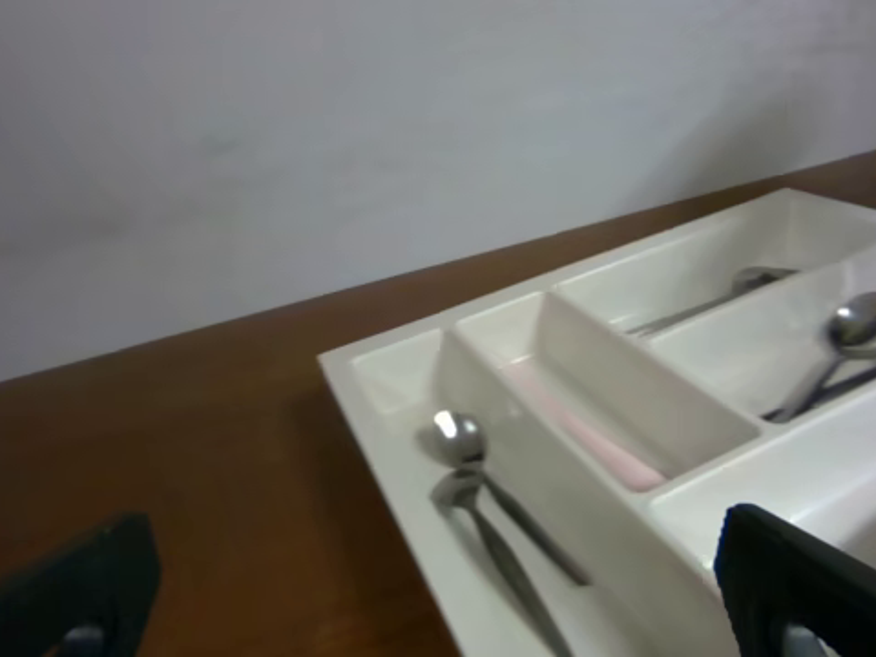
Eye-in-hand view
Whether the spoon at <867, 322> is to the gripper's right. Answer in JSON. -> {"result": true}
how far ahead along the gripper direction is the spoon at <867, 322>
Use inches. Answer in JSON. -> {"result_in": 11}
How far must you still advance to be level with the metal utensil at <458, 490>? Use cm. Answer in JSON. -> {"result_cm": 19}
